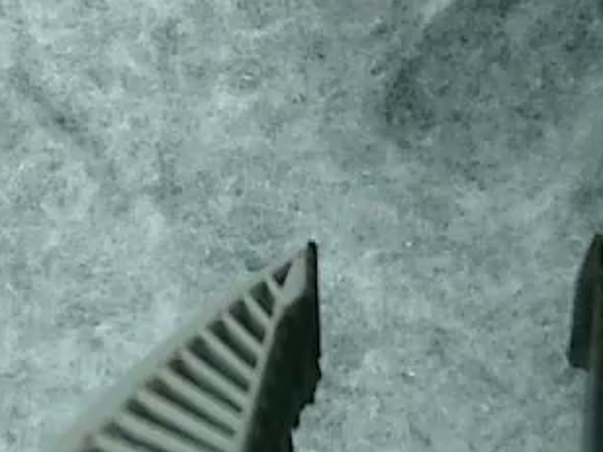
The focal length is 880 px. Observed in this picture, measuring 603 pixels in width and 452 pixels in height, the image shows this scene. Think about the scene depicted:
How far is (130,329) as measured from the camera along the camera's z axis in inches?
6.70

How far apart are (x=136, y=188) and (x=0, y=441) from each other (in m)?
0.056

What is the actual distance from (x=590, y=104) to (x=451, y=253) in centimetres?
3.6

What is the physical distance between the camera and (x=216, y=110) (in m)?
0.160

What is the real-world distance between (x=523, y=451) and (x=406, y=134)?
63 millimetres

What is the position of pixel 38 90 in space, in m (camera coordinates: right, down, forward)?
(-0.047, -0.024, 0.165)

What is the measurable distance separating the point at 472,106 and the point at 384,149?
1.7 centimetres

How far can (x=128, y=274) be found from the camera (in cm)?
16.8

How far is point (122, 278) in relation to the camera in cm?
16.9

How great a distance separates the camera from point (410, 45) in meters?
0.152

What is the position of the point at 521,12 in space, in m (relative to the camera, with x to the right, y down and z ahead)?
(0.038, -0.037, 0.148)

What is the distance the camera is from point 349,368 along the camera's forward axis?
0.541 ft

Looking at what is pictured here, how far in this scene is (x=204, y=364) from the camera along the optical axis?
0.109 m

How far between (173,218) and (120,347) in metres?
0.027

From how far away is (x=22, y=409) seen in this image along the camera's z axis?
177 millimetres

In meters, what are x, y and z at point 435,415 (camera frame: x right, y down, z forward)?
(0.025, 0.035, 0.164)

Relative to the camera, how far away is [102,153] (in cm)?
16.5

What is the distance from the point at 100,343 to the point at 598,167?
0.097m
